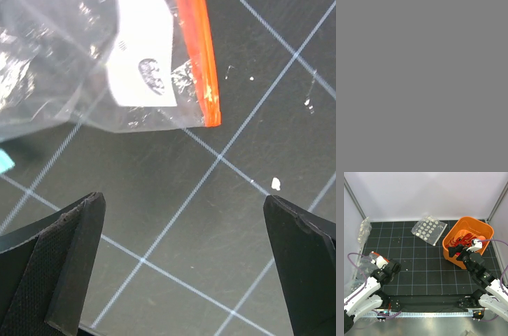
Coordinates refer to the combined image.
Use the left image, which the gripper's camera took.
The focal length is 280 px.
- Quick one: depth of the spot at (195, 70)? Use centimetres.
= 20.9
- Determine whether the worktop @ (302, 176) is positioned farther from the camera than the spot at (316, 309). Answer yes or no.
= yes
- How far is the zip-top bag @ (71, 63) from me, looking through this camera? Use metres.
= 0.205
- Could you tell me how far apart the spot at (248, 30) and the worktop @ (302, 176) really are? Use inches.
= 5.3
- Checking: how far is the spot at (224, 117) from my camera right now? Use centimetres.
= 22.6
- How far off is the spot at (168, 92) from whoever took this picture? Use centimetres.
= 21.0
